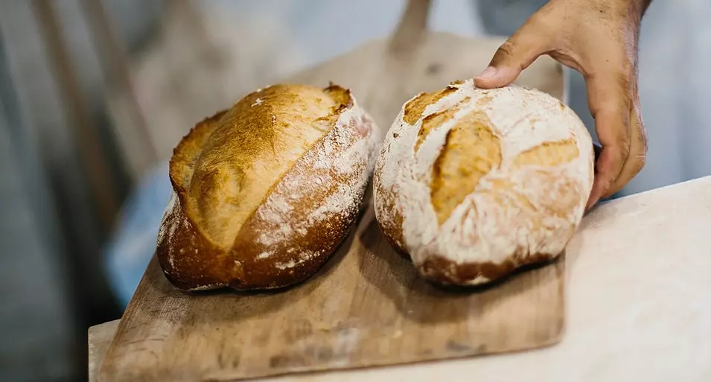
Measure the width of the flour-dusted round loaf at (482, 180) from the image. (Unit: millimeters) Approximately 175 millimetres.
Estimate depth: the flour-dusted round loaf at (482, 180). (Unit: millimeters) The camera is 703 millimetres from the flour-dusted round loaf at (482, 180).
